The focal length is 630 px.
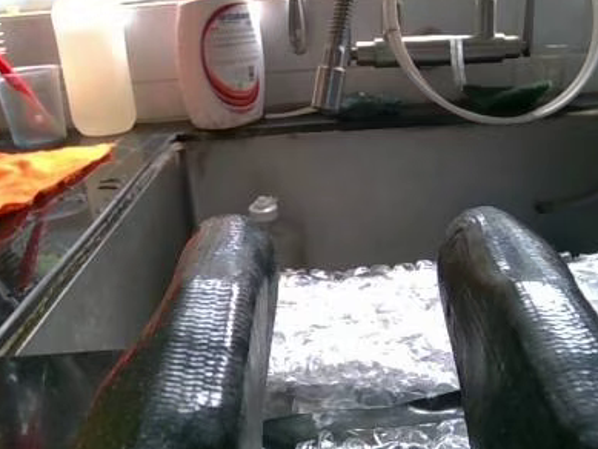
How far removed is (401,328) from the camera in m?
0.198

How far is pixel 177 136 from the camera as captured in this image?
0.629m

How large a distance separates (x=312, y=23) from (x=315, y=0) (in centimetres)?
2.4

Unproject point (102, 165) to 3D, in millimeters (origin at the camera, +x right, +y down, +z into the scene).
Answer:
(-169, -51, 532)

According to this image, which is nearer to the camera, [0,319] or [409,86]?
[0,319]

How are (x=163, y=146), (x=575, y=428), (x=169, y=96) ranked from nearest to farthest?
(x=575, y=428)
(x=163, y=146)
(x=169, y=96)

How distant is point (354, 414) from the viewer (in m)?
0.167

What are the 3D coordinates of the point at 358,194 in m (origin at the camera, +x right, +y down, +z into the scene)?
(0.064, -0.032, 0.648)

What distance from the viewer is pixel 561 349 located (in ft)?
0.208

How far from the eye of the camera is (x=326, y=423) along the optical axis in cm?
16.7

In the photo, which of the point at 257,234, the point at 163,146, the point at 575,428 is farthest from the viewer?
the point at 163,146

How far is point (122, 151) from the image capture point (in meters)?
0.575

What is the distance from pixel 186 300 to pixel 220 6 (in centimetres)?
57.1

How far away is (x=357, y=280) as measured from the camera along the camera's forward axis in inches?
9.18

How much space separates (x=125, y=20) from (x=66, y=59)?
74 mm

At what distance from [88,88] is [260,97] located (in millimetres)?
175

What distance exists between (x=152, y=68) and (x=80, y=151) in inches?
5.88

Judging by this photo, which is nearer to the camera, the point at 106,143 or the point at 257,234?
the point at 257,234

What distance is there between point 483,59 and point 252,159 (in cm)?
25.6

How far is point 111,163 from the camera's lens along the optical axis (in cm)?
53.7

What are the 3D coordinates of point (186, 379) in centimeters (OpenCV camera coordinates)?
(-1.1, 1.5, 6.2)

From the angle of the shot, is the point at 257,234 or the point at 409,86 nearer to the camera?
the point at 257,234

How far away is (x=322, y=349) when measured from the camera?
0.635 feet
